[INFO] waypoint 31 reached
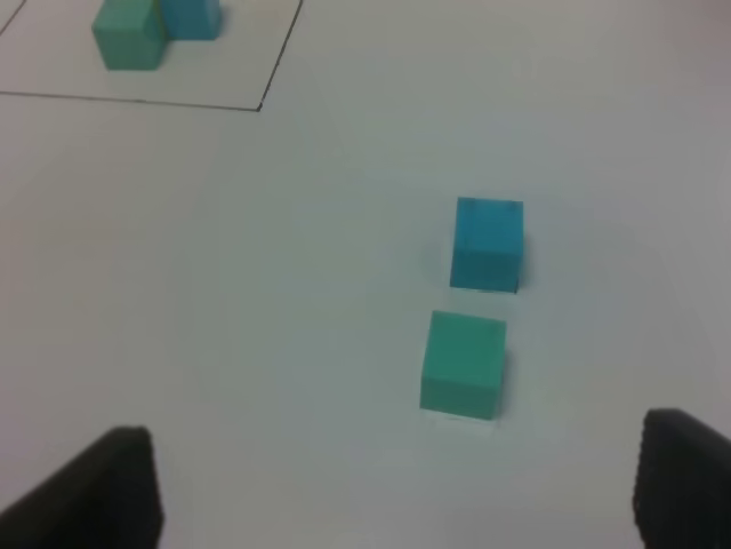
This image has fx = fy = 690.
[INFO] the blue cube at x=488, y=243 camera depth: 404 millimeters
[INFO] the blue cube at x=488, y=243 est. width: 40 millimeters
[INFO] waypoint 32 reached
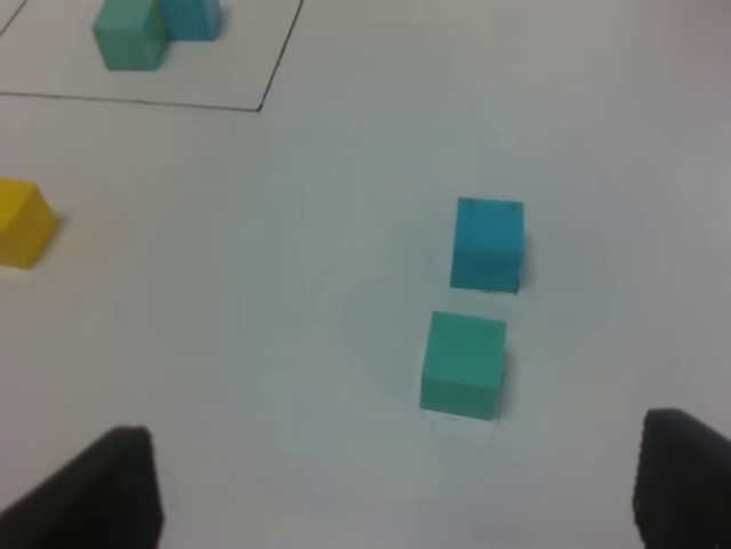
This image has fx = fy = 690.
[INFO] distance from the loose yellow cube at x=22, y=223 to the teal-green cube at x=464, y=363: 288 millimeters
